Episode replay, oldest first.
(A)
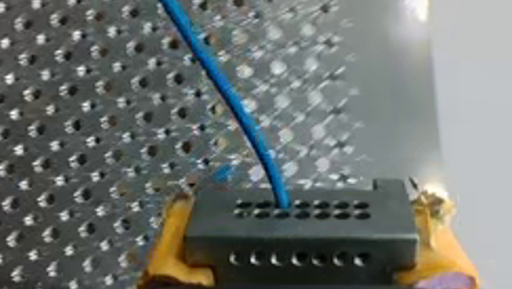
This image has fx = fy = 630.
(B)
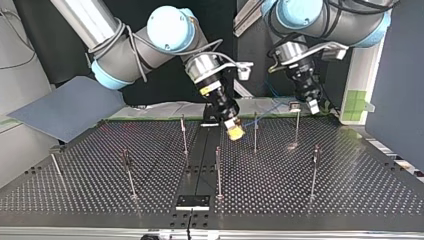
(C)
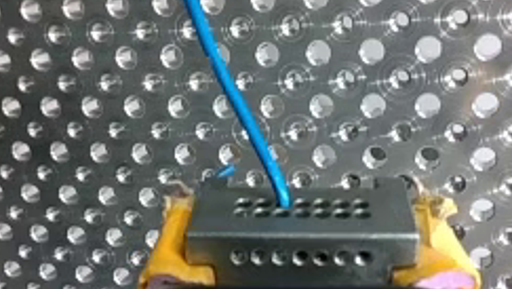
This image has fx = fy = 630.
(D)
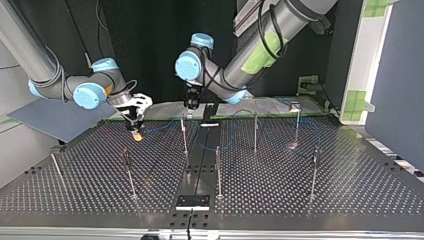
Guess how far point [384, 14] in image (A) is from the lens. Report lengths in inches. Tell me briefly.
Maybe 14.6 inches.
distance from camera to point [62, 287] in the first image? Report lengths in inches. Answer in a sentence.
It's 14.5 inches away.
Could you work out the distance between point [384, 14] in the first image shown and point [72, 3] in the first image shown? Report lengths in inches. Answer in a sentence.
It's about 7.1 inches.
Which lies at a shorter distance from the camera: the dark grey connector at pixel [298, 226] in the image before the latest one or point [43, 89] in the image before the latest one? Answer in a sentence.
The dark grey connector at pixel [298, 226] in the image before the latest one is the nearer one.
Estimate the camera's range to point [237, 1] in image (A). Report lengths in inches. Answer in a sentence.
I'd say 14.8 inches.
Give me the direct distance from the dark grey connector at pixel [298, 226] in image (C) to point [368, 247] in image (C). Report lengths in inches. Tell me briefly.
About 0.5 inches apart.
